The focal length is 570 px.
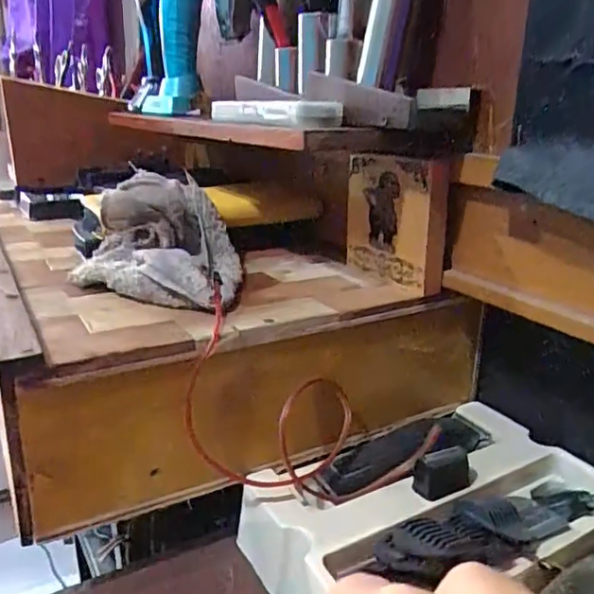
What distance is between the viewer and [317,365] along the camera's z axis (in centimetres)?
40.2

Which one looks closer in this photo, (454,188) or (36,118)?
(454,188)

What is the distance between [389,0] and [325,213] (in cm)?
20.1

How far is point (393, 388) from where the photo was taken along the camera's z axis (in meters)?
0.45

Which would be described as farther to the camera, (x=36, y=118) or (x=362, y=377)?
(x=36, y=118)

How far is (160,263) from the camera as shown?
390 mm

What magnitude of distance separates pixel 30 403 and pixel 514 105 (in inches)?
13.33

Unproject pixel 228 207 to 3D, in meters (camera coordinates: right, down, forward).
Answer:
(-0.065, -0.085, 0.538)

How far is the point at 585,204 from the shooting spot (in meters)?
0.30

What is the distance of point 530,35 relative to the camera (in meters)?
0.34

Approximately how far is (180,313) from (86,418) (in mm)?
94

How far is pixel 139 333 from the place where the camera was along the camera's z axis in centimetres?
34.5

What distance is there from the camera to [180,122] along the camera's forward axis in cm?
54.4

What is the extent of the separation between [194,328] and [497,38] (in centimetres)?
25.7

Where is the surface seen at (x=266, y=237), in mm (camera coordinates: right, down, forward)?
(-31, -61, 578)

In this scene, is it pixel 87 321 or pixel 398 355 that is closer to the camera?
pixel 87 321

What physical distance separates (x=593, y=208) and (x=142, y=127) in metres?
0.49

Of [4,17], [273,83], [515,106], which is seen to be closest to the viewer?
[515,106]

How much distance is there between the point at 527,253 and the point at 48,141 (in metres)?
0.67

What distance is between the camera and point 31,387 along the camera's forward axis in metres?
0.30

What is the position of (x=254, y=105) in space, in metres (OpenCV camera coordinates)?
(-0.033, -0.152, 0.448)

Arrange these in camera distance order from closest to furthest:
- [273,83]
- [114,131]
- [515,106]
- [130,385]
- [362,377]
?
1. [130,385]
2. [515,106]
3. [362,377]
4. [273,83]
5. [114,131]

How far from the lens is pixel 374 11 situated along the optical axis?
39.8cm
